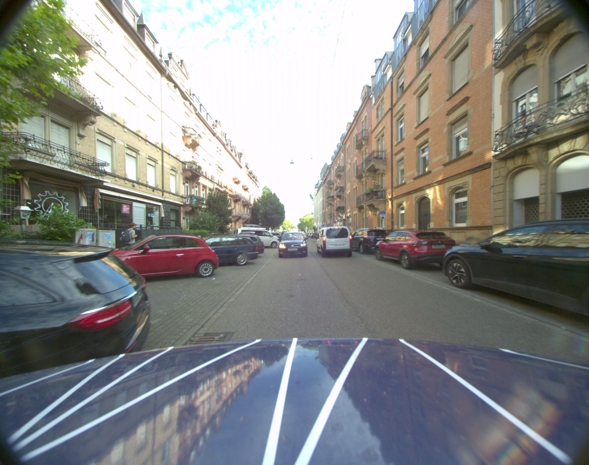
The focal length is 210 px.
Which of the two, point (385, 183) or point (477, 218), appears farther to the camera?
point (385, 183)

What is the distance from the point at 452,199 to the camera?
10.8 metres

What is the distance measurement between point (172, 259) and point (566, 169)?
1241cm

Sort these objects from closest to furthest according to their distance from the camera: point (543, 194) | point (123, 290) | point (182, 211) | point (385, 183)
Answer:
point (123, 290) < point (543, 194) < point (385, 183) < point (182, 211)

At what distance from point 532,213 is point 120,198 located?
2173 cm

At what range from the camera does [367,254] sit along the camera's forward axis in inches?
560

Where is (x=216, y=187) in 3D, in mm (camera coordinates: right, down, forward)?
(-11739, -6984, 30729)

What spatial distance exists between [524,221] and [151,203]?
22483mm

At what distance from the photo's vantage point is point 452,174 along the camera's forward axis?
417 inches

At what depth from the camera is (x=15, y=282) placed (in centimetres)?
156

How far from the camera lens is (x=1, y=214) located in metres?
5.51

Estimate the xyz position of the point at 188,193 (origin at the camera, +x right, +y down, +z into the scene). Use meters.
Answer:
(-12.06, -4.65, 23.33)

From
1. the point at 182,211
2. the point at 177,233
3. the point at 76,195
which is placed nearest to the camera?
the point at 76,195

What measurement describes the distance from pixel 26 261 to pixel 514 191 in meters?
12.5

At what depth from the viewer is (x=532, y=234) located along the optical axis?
3.66m

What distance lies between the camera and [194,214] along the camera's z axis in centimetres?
2381

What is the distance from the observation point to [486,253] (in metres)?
4.34

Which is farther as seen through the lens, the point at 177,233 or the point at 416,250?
the point at 177,233

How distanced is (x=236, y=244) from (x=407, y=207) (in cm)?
1221

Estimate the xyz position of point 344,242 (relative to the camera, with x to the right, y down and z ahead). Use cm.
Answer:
(280, 42, 1190)

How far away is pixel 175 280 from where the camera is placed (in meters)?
6.51

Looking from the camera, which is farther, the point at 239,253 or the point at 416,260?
the point at 239,253

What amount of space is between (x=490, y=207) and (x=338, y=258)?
721 centimetres
